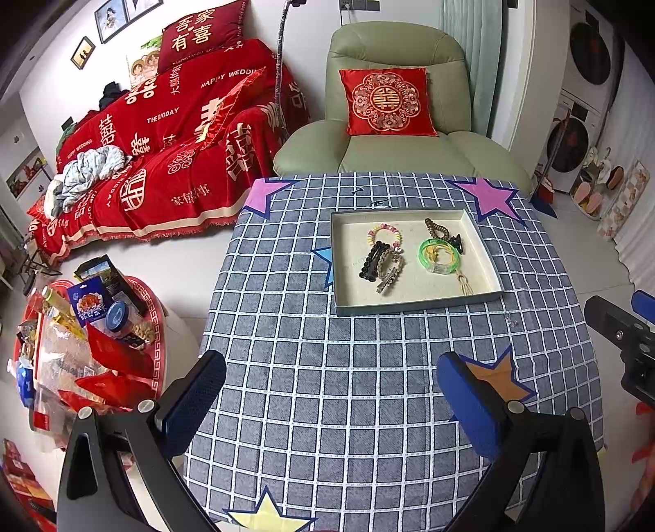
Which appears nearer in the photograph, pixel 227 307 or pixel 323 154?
pixel 227 307

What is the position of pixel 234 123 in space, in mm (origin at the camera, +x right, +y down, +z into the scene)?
(-386, -631, 823)

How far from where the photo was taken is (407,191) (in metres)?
0.560

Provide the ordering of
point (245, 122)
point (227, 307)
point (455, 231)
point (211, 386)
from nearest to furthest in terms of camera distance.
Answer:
point (211, 386) → point (227, 307) → point (455, 231) → point (245, 122)

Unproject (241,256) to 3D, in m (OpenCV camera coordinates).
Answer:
(-0.178, -0.046, 0.483)

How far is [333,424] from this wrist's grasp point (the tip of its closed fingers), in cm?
23.8

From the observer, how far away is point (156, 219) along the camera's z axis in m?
1.162

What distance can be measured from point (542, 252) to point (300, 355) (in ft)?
1.872

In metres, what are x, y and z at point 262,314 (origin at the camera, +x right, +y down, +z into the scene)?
(-0.114, 0.057, 0.410)

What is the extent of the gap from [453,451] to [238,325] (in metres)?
0.389

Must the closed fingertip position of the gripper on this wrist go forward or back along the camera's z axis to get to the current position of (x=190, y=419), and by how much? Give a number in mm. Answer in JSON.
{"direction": "back", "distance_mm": 57}

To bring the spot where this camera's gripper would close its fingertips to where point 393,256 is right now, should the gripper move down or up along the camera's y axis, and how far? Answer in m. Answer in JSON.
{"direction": "up", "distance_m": 0.078}

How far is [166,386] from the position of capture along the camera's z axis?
0.545 m

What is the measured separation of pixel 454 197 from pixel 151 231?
155.8cm

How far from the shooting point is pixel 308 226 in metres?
0.515

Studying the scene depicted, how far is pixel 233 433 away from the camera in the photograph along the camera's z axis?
11.80 inches

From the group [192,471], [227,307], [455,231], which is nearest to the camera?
[192,471]

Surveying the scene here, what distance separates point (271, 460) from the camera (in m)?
0.278

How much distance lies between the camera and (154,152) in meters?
1.234

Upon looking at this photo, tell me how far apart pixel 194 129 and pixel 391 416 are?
1735 mm

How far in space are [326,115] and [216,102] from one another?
69.5cm

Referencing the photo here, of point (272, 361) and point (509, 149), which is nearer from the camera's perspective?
point (272, 361)

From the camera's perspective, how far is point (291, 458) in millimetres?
279

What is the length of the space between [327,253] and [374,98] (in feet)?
2.940

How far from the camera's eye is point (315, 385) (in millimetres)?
338

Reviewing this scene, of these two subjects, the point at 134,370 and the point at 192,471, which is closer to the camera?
the point at 192,471

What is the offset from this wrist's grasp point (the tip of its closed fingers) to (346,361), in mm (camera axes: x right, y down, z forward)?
(23, 84, 223)
